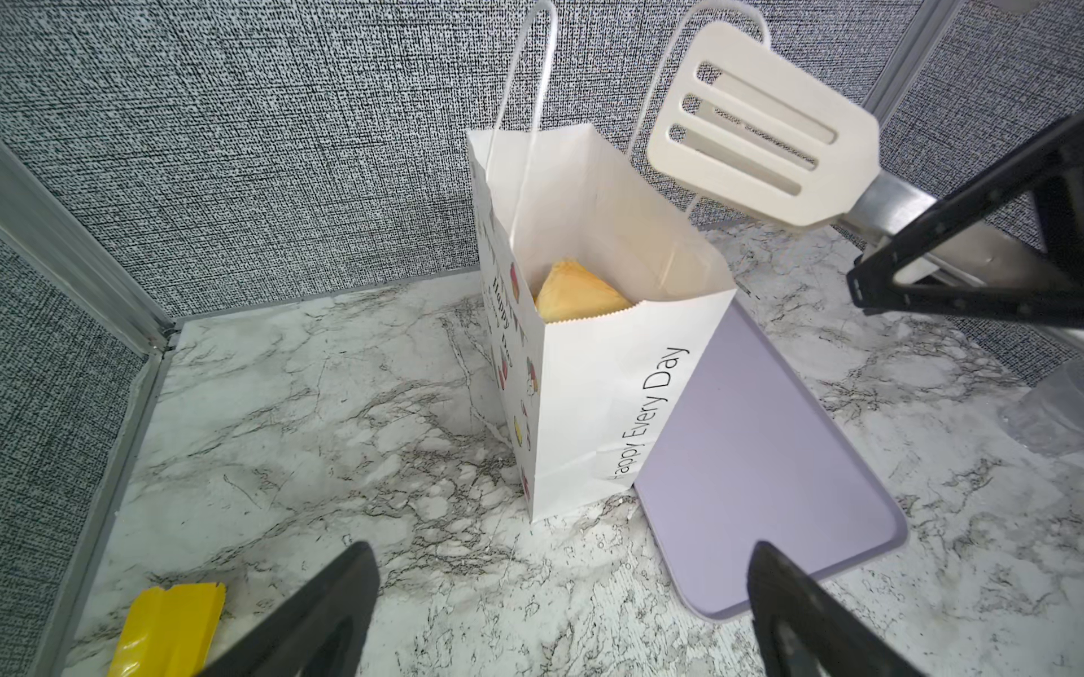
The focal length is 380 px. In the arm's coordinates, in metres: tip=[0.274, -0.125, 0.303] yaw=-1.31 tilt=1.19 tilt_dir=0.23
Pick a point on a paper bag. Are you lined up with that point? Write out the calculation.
Paper bag: at (598, 399)
Spot straight below the gripper: (533, 661)
Gap right in the picture ≈ 0.037 m
Gap up in the picture ≈ 0.119 m
Picture right, in the arm's axes = (cos(yaw), sin(yaw)) = (cos(-1.31), sin(-1.31)) = (0.258, -0.966)
Picture up, in the arm's axes = (-sin(yaw), cos(yaw)) = (0.966, 0.258)
Move = gap right · picture right + gap up · picture up = 0.037 · (0.258, -0.966) + 0.119 · (0.966, 0.258) = (0.124, -0.005) m
New position = tip + move = (0.274, -0.125) + (0.124, -0.005) = (0.398, -0.130) m
Length of the move = √(0.124² + (-0.005)²) = 0.124 m
Lined up (within 0.02 m)? 0.124 ≥ 0.02, so no
